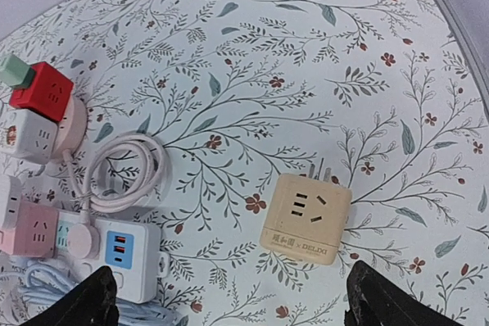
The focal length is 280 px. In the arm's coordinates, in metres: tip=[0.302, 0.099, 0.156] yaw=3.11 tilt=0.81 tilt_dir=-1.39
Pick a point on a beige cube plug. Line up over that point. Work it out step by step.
Beige cube plug: at (307, 212)
Going straight down, the gripper lands at: (267, 256)
Gap right in the picture ~ 0.035 m
Gap up in the picture ~ 0.033 m
Picture right, in the arm's axes = (cos(yaw), sin(yaw)) = (cos(3.11), sin(3.11)) = (-1.000, 0.032)
Picture up, in the arm's axes = (-sin(yaw), cos(yaw)) = (-0.032, -1.000)
Move = gap right * picture right + gap up * picture up = 0.035 * (-1.000, 0.032) + 0.033 * (-0.032, -1.000) = (-0.036, -0.032) m
Target = tip + move = (0.302, 0.099) + (-0.036, -0.032) = (0.266, 0.067) m
Length of the move = sqrt((-0.036)**2 + (-0.032)**2) = 0.048 m
Lined up before moving (within 0.02 m)? 0.048 >= 0.02, so no
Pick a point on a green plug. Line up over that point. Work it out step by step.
Green plug: at (12, 71)
Going straight down, the gripper lands at: (267, 256)
Gap right in the picture ~ -0.265 m
Gap up in the picture ~ 0.184 m
Picture right, in the arm's axes = (cos(yaw), sin(yaw)) = (cos(3.11), sin(3.11)) = (-1.000, 0.032)
Picture up, in the arm's axes = (-sin(yaw), cos(yaw)) = (-0.032, -1.000)
Move = gap right * picture right + gap up * picture up = -0.265 * (-1.000, 0.032) + 0.184 * (-0.032, -1.000) = (0.259, -0.192) m
Target = tip + move = (0.302, 0.099) + (0.259, -0.192) = (0.561, -0.093) m
Length of the move = sqrt(0.259**2 + (-0.192)**2) = 0.322 m
Lined up before moving (within 0.02 m)? 0.322 >= 0.02, so no
